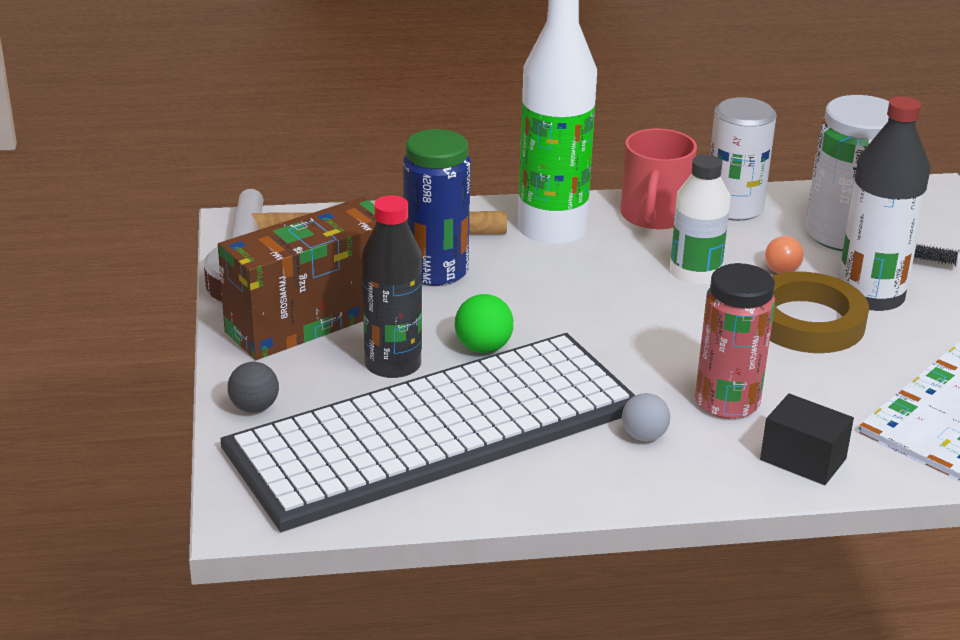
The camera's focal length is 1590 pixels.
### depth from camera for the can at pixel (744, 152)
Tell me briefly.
About 171 cm.

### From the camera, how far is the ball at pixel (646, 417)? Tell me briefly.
Around 139 cm.

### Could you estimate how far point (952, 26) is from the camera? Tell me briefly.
Looks like 400 cm.

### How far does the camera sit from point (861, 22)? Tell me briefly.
402 cm from the camera.

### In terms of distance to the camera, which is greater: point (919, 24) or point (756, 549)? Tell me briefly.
Point (919, 24) is further.

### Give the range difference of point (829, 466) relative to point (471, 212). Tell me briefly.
-35 cm, approximately.

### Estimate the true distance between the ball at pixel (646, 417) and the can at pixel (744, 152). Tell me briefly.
Roughly 44 cm.

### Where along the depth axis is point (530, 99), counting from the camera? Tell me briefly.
Somewhere near 163 cm.

